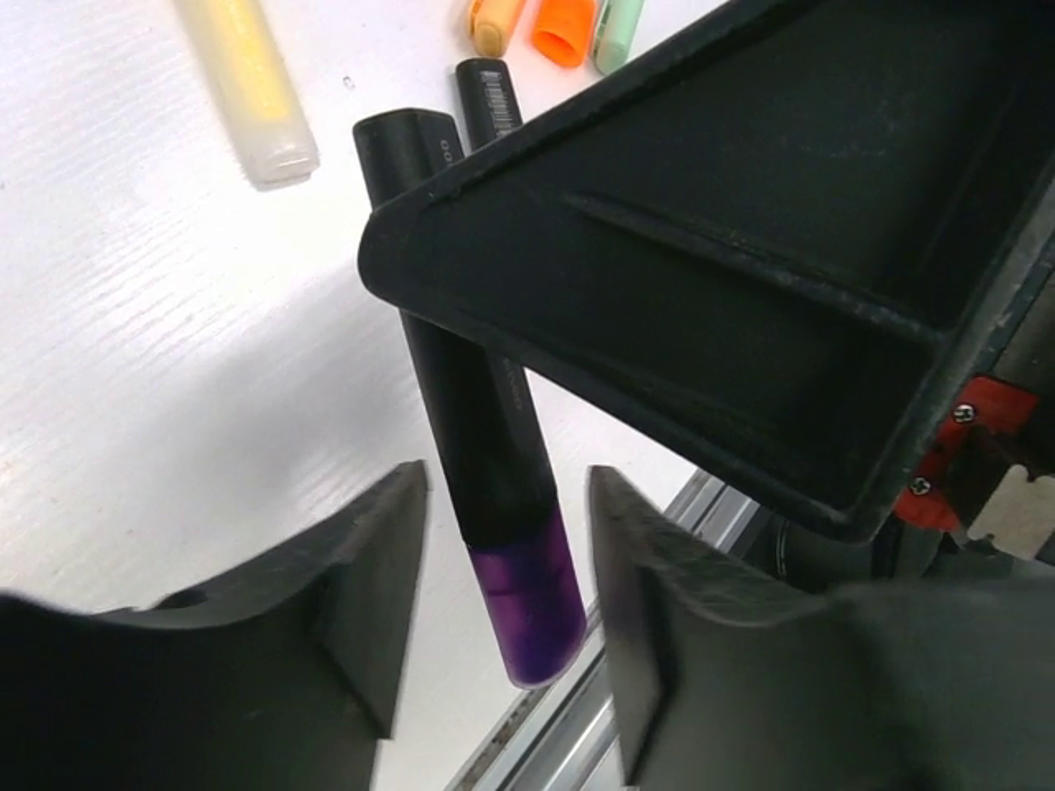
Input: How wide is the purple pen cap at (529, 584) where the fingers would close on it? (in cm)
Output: 1.7
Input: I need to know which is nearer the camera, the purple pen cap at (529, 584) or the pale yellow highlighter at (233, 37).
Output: purple pen cap
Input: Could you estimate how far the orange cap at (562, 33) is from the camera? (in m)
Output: 0.282
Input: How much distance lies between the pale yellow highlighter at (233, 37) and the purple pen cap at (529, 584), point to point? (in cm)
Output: 20.7
